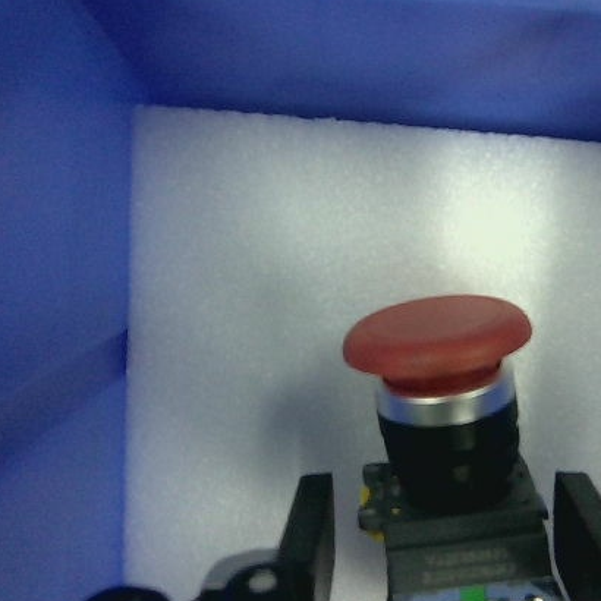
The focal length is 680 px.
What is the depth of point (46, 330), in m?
0.124
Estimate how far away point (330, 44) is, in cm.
13.3
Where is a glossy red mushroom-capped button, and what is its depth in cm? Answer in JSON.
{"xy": [437, 346], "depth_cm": 13.2}
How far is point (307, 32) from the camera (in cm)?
13.0
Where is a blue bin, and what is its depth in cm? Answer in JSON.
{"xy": [53, 28], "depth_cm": 11.5}
